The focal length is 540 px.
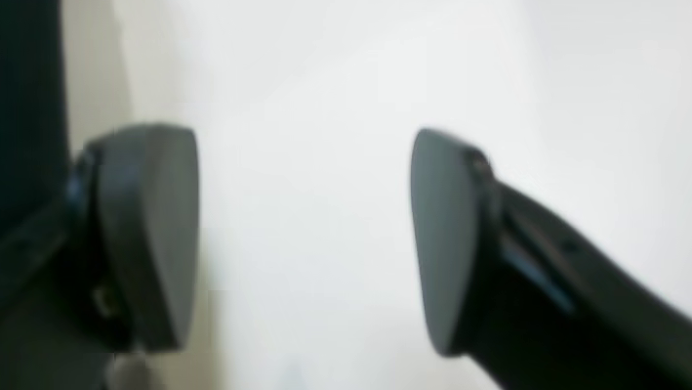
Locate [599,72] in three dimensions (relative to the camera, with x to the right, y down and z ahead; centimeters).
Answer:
(10.2, -4.9, 22.6)

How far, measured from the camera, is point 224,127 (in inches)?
7.58

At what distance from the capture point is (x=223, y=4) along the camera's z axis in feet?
0.68

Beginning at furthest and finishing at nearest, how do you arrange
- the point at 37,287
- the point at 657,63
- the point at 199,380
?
1. the point at 657,63
2. the point at 199,380
3. the point at 37,287

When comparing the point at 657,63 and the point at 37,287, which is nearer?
the point at 37,287

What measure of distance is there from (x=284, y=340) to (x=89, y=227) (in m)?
0.11

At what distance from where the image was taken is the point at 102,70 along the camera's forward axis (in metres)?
0.19

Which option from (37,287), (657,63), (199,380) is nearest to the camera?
(37,287)

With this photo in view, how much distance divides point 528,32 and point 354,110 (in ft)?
0.27

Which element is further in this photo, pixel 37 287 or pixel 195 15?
pixel 195 15

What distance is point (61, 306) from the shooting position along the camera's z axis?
0.07 meters

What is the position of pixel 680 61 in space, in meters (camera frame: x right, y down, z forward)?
(0.138, -0.055, 0.234)

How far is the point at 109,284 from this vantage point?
0.08 metres

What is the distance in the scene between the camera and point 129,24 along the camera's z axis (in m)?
0.20

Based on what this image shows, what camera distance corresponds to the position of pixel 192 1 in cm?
20.5

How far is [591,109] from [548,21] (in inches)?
1.62

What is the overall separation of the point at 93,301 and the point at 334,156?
4.85 inches

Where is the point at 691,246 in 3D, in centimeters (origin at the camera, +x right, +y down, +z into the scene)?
(12.8, 1.9, 21.0)

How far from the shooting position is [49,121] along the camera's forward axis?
0.16 m

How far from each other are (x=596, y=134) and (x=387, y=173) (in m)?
0.09

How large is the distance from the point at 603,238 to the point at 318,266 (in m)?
0.11

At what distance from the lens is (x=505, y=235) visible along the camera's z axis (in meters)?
0.08

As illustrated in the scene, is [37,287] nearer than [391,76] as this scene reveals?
Yes
